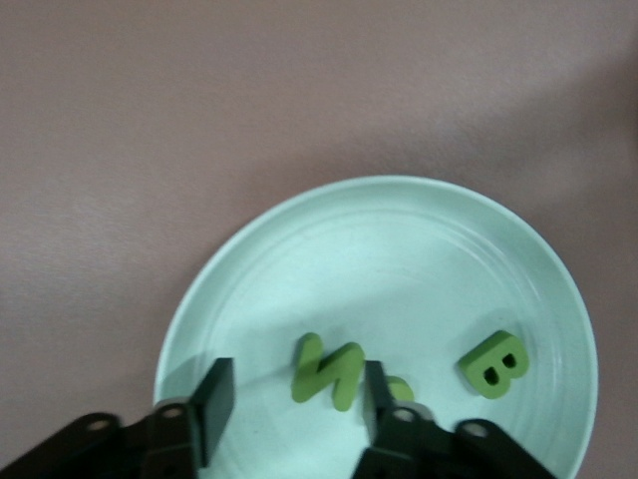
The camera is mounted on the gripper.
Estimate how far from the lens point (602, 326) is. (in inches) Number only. 8.1
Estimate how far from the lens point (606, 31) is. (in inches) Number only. 7.5
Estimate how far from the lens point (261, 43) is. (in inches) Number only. 6.9
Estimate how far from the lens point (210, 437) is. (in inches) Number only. 5.1
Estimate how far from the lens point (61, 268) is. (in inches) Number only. 6.9
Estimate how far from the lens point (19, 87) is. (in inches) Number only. 6.5
